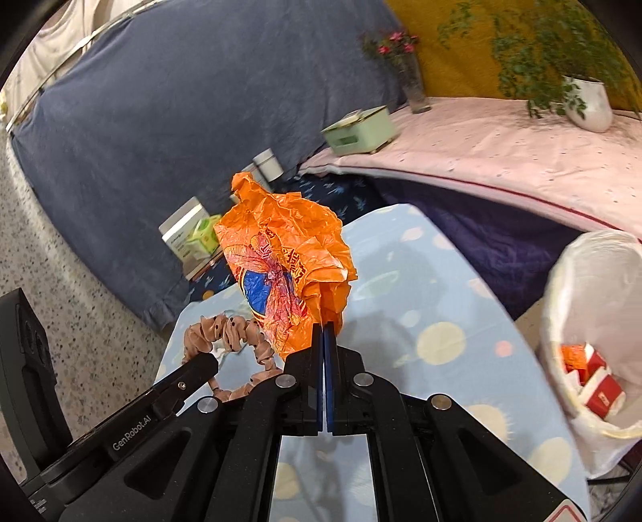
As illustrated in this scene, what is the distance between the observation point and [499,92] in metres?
0.602

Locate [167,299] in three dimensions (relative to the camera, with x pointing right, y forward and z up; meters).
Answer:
(-0.656, 0.904, -0.124)

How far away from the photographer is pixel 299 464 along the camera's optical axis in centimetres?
20.2

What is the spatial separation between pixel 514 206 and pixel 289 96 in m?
0.937

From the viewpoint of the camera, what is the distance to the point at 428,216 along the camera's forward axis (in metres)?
0.738

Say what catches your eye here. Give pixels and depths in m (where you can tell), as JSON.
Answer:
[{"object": "green box", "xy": [357, 131], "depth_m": 0.605}, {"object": "crumpled orange plastic bag", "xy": [281, 257], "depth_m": 0.139}, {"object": "white-lined bin", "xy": [594, 321]}, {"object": "flower vase", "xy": [413, 84], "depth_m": 0.804}, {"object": "pink-covered ledge", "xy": [502, 149], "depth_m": 0.369}, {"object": "potted plant", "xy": [586, 100]}]

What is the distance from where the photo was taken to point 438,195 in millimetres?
637

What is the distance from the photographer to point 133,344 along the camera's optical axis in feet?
2.199

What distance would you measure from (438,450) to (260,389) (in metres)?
0.057

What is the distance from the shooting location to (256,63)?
0.720 m

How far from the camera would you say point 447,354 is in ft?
0.723

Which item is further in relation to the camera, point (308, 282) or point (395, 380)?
point (395, 380)

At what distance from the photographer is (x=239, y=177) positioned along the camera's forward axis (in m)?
0.156

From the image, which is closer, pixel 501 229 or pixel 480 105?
pixel 501 229

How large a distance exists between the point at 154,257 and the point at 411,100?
127.6cm

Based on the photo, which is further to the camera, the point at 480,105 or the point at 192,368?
the point at 480,105

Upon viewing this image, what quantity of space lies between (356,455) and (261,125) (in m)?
1.068

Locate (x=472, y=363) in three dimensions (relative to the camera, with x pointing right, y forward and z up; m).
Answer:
(0.145, 0.198, -0.091)
